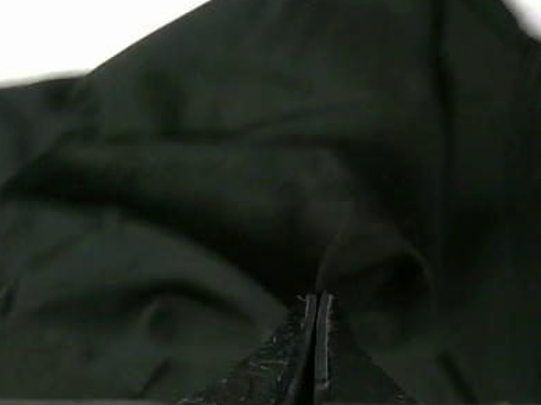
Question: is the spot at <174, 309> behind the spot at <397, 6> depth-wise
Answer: Yes.

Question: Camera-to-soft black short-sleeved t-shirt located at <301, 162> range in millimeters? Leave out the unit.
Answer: 180

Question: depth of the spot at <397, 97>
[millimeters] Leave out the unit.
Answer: 165

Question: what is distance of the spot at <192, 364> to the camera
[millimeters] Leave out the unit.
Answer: 219

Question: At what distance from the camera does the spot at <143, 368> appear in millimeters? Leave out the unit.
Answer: 227

